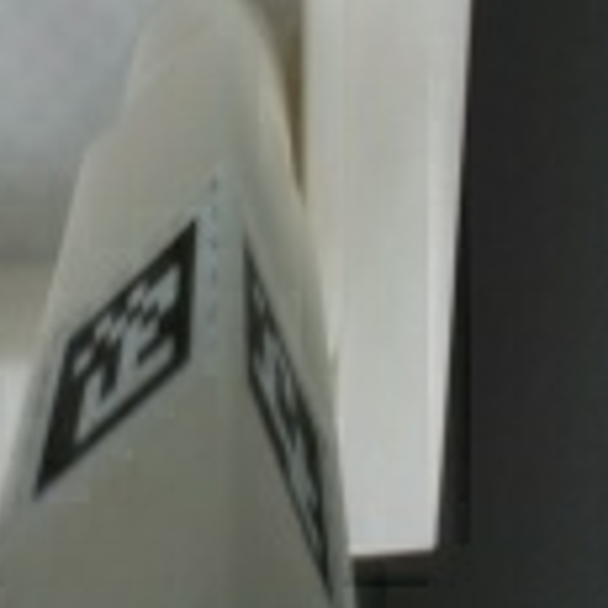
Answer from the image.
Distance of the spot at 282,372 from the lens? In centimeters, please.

~9.9 centimeters

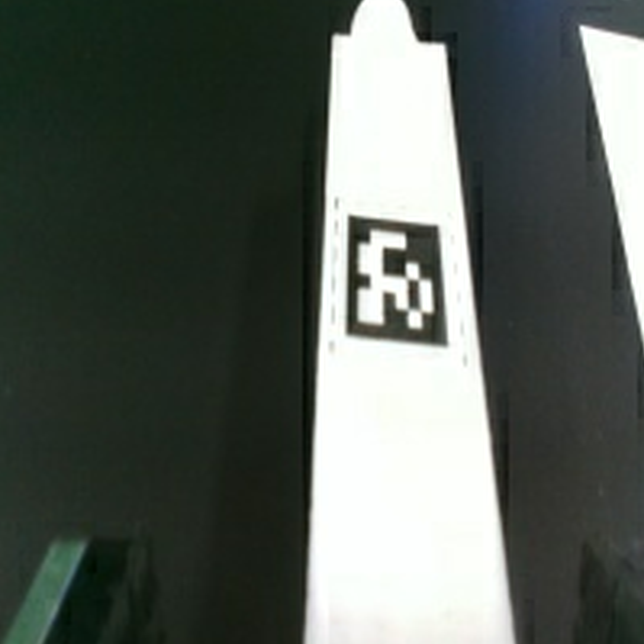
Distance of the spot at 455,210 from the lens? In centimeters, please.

~11.2 centimeters

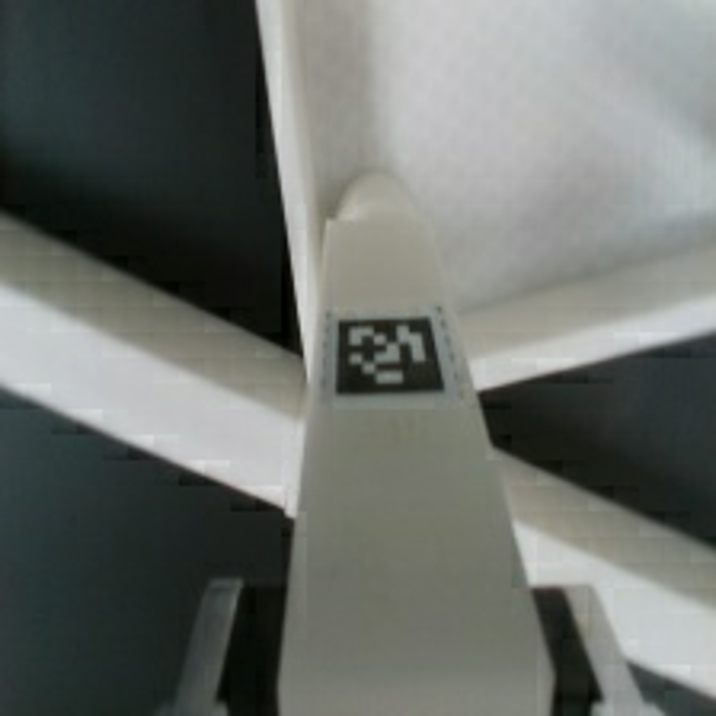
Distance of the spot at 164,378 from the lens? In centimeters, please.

~17.2 centimeters

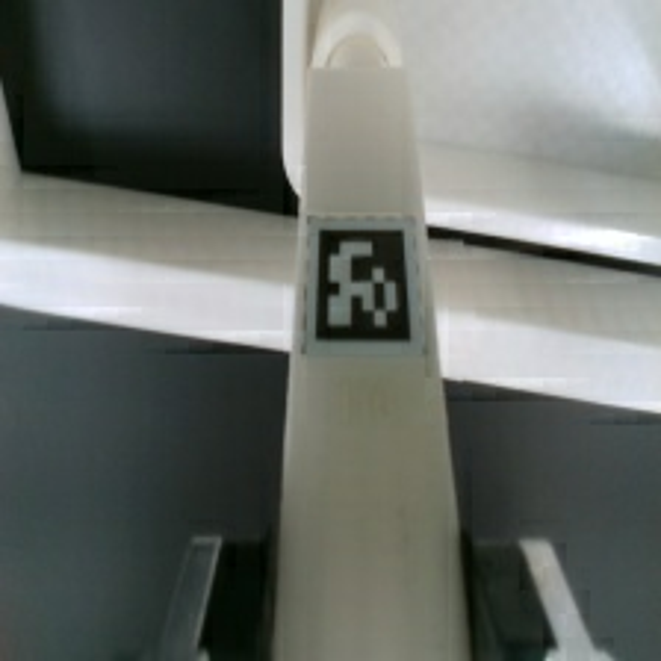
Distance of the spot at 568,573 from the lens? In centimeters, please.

~30.3 centimeters

